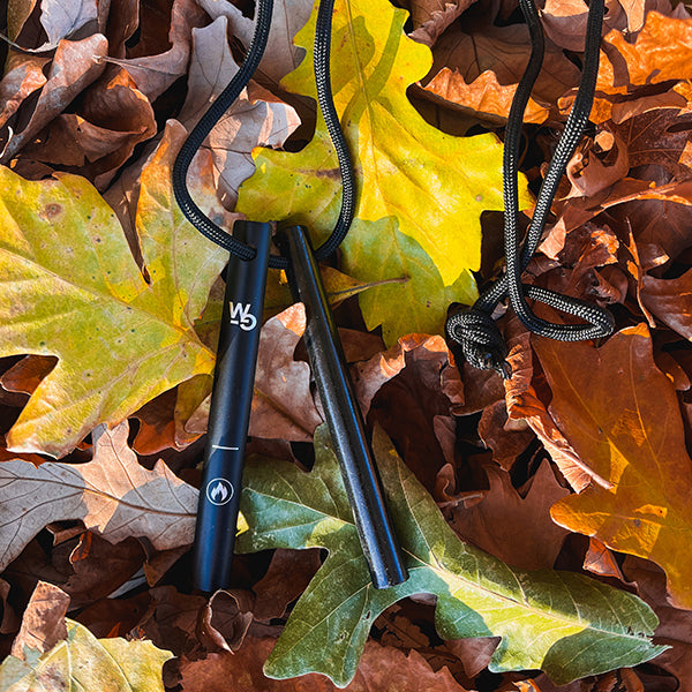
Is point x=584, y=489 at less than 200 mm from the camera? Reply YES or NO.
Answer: NO
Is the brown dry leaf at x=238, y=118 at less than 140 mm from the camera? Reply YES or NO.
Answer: NO
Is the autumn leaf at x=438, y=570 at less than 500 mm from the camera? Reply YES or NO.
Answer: YES
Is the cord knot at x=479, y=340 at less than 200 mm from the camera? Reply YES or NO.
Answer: NO
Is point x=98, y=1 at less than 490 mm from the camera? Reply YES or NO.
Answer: YES
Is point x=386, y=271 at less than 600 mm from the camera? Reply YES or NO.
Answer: YES
